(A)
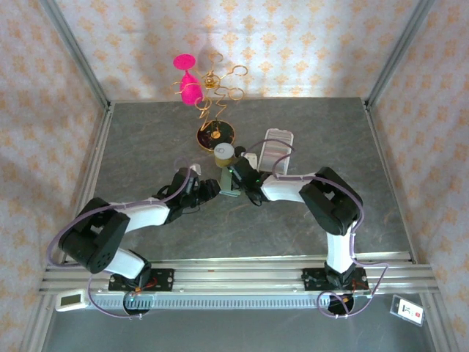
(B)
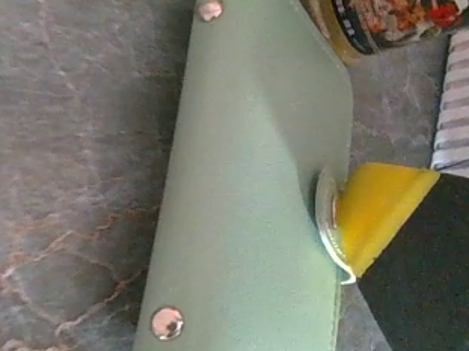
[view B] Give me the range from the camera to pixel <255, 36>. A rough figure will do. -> Approximately 15 cm
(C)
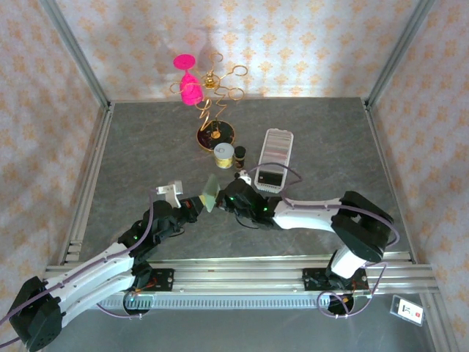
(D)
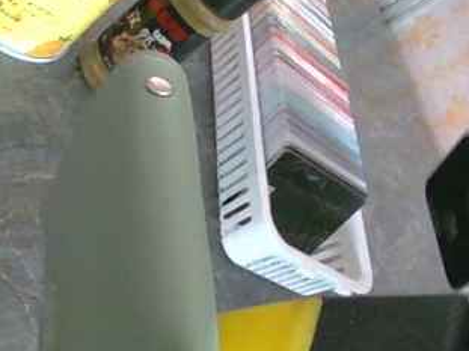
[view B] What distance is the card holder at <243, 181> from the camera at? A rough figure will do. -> Approximately 14 cm
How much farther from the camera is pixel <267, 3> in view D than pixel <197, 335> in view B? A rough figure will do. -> 27 cm
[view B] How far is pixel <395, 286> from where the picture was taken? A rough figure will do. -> Approximately 15 cm
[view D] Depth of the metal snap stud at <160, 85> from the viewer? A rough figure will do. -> Approximately 14 cm
